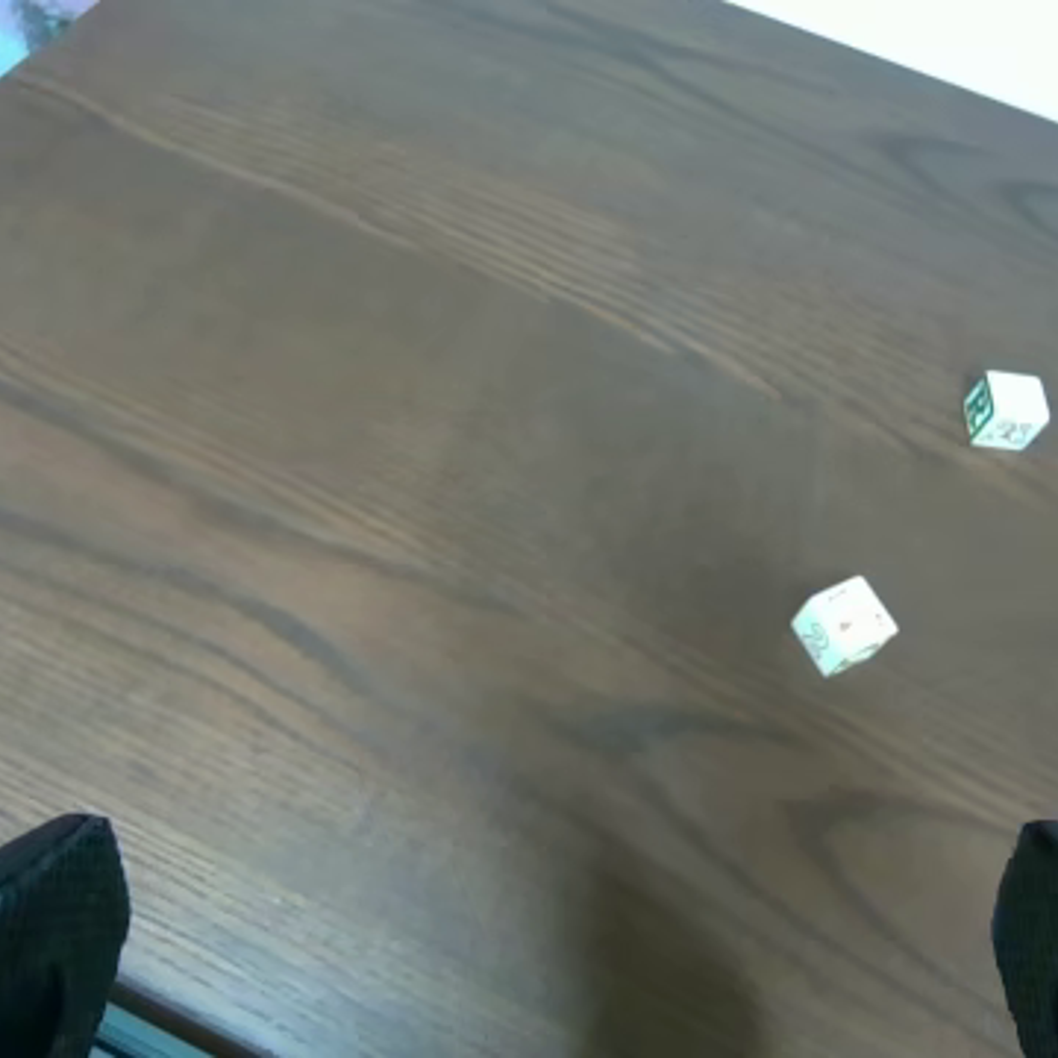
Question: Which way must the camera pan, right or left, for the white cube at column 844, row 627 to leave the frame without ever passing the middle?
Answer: left

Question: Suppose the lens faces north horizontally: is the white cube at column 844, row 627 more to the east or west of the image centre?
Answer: east

